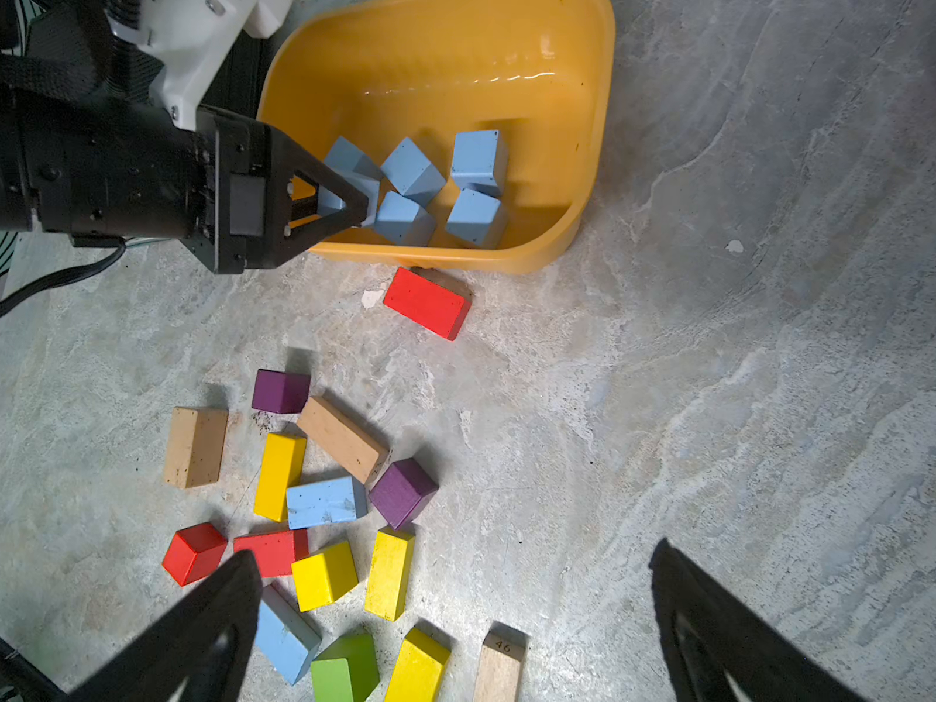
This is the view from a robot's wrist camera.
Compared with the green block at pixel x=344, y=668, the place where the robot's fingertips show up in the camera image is higher.
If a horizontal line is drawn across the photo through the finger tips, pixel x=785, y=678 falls below it.
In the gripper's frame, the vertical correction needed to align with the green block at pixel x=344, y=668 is 20 cm down.
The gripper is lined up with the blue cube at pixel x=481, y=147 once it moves 2 cm right and 8 cm up.
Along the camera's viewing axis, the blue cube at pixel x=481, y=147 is 27 cm out.
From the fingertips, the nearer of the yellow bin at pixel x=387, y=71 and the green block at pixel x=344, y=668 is the green block.
